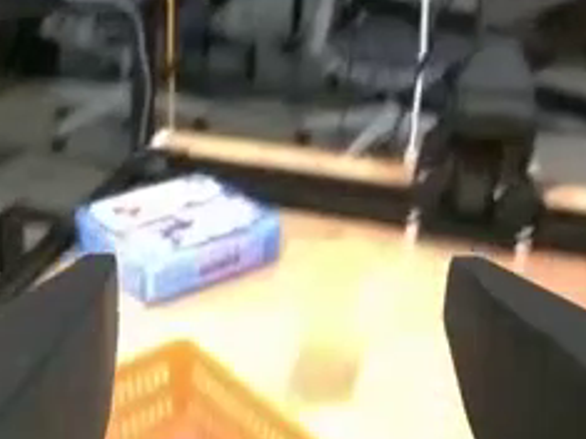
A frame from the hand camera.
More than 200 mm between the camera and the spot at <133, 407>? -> yes
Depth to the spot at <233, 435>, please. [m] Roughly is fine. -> 0.53 m
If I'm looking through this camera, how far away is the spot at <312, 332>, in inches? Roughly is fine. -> 27 in
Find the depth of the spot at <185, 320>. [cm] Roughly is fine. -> 68 cm
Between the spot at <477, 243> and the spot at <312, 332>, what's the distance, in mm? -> 238 mm
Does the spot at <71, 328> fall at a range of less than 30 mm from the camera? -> no
